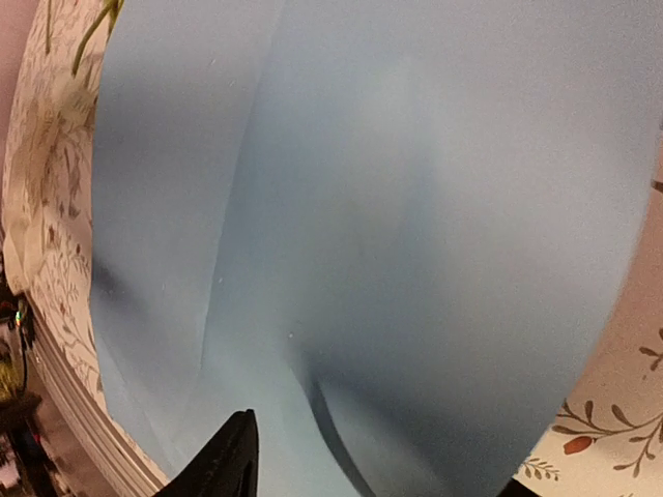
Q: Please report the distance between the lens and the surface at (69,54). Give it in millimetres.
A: Approx. 245 millimetres.
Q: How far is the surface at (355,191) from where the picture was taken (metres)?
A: Approx. 0.120 metres.
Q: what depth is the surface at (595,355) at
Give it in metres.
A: Approx. 0.087 metres.
